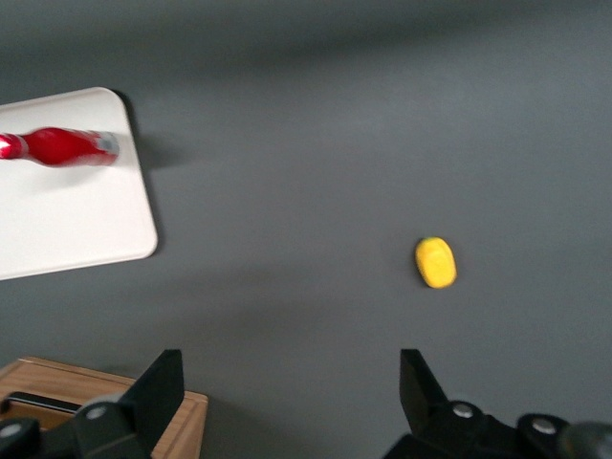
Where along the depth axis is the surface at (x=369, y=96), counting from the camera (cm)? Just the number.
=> 53.7
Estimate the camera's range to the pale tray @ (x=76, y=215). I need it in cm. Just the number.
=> 58.6
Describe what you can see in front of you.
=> A red bottle lies on a white tray on a grey surface, with a small yellow rounded object to the right, a wooden piece with a black handle at the lower left, and black gripper fingers at the bottom.
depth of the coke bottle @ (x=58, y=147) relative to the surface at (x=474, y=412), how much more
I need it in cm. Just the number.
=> 35.1
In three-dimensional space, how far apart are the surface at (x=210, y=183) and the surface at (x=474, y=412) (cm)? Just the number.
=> 52.9
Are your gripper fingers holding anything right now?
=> No, there is nothing between the gripper fingers.
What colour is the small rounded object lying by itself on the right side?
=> Yellow
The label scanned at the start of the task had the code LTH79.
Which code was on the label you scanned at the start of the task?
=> The label's code was LTH79.
